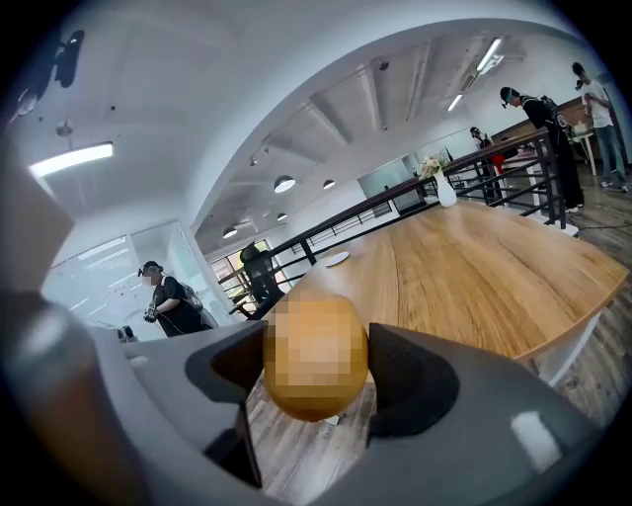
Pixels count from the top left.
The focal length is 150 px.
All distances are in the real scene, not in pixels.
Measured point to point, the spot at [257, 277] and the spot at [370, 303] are 1.50 m apart.
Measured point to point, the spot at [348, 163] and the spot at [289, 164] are 2.41 m apart.
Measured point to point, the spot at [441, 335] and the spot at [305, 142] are 5.58 m apart.
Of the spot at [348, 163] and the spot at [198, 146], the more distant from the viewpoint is the spot at [348, 163].
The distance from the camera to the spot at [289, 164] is 4.97 m.
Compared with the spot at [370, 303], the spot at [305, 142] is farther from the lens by 3.94 m.
